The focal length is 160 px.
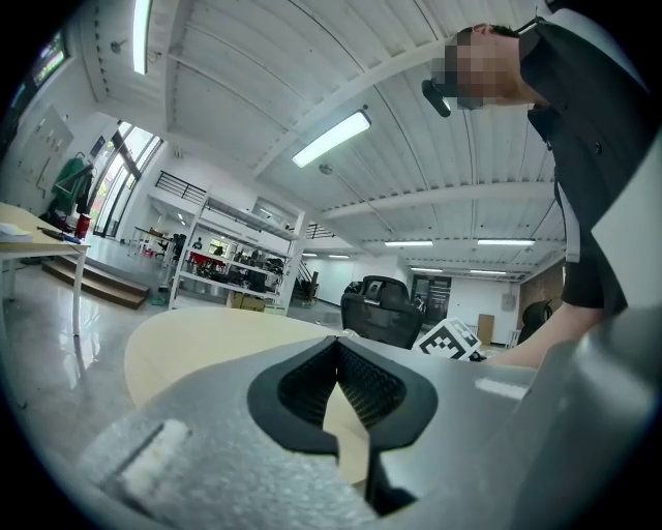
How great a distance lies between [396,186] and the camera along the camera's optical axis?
238.4 cm

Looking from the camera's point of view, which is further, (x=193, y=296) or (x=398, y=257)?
(x=398, y=257)

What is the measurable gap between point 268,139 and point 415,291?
687.4 centimetres

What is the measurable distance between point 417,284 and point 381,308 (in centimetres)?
629.6

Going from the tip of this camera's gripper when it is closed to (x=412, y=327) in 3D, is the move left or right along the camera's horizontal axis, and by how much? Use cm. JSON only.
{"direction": "right", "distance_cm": 37.7}

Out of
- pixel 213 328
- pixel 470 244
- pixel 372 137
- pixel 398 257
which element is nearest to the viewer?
pixel 213 328

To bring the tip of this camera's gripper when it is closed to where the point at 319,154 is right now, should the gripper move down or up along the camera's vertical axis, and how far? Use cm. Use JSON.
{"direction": "up", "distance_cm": 131.4}

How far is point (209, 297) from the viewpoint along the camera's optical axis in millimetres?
2699

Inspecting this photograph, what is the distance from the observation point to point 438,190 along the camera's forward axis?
81.19 inches

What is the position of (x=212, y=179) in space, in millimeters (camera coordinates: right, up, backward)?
(-5438, 3609, -5549)

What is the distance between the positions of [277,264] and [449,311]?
6548mm

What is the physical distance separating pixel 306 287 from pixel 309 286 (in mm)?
182

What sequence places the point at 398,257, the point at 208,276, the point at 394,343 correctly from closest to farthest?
the point at 394,343 → the point at 208,276 → the point at 398,257

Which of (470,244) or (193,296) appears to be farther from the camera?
(470,244)

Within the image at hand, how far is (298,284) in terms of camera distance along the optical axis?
587.1cm

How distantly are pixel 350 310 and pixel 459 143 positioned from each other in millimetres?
2166

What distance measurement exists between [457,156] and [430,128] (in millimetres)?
542

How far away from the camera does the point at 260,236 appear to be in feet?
24.293

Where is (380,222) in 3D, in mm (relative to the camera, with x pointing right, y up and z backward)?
(1159, 927, -3708)

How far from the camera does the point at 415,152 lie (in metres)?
1.625

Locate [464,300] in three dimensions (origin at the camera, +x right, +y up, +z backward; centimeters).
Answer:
(524.8, -164.7, -502.7)

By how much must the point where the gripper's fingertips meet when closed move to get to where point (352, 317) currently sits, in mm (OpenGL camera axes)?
(110, -306, -822)

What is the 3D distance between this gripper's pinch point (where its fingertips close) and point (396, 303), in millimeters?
731

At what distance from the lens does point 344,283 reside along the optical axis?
5.804 metres

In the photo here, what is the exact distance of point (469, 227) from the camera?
270.8cm

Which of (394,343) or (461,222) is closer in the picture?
(394,343)

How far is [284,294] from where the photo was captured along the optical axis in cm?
292.7
